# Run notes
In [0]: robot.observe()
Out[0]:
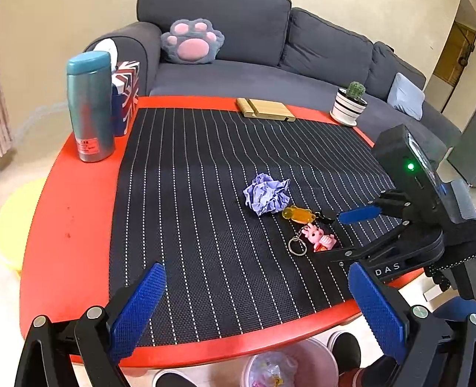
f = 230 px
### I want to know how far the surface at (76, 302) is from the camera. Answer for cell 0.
16.2 cm

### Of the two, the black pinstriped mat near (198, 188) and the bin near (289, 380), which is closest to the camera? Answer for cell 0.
the black pinstriped mat

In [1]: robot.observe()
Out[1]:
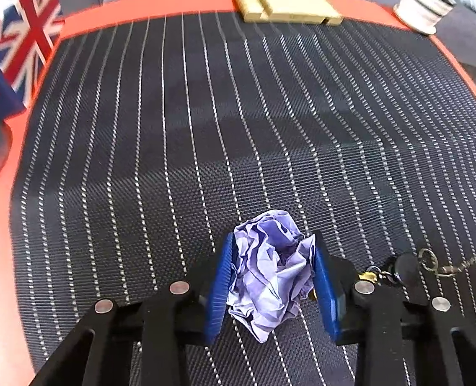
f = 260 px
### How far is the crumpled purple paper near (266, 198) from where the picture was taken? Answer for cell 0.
26.6 cm

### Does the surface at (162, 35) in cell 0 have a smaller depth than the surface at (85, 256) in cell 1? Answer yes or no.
no

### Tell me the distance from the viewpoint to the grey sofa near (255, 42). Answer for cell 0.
100.3 cm

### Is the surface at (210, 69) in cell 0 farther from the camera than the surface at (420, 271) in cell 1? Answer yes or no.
yes

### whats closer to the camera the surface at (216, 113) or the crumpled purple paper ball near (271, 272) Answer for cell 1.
the crumpled purple paper ball near (271, 272)

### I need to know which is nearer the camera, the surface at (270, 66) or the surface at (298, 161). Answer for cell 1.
the surface at (298, 161)

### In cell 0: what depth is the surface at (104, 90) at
25.1 cm

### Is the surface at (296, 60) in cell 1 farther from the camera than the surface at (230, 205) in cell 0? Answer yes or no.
no

